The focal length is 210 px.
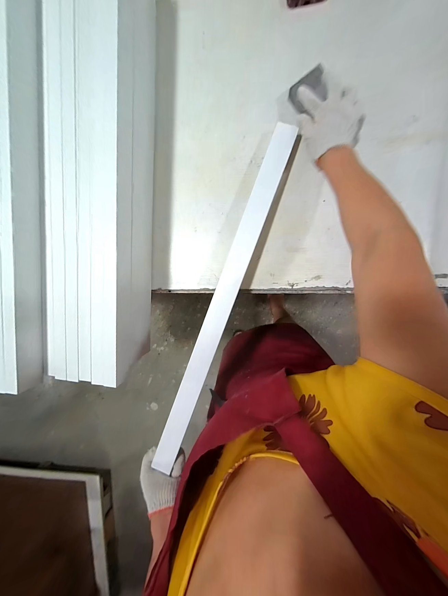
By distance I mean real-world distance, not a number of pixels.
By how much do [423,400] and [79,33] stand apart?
2.183 ft

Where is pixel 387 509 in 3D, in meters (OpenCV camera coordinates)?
(0.100, 0.130, 0.128)

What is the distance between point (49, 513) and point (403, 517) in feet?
7.518

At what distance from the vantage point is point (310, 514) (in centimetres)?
14.5

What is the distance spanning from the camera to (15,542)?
1380 mm

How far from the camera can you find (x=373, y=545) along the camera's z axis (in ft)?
0.394

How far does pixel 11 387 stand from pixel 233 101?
2.376 feet

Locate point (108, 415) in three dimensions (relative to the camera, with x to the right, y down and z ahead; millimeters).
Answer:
(-832, 852, 1509)

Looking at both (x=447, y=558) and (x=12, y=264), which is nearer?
(x=447, y=558)

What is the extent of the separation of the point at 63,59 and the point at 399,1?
2.223ft

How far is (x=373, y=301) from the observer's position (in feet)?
0.751

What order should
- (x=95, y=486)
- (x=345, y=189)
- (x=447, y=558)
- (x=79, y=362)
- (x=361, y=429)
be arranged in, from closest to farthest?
(x=447, y=558), (x=361, y=429), (x=345, y=189), (x=79, y=362), (x=95, y=486)

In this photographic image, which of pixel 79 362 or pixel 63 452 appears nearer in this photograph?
pixel 79 362

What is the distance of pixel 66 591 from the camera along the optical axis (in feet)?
4.320

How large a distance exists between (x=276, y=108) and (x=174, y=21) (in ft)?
0.999

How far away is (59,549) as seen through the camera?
1356mm

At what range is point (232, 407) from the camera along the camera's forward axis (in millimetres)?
275

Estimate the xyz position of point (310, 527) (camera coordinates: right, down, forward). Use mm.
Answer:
(58, 154, 140)

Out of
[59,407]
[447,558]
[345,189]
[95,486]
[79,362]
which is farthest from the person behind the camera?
[59,407]

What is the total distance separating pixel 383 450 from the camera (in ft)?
0.469

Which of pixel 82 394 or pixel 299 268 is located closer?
pixel 299 268

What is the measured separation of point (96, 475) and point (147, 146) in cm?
207.8

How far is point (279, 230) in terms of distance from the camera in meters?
0.461
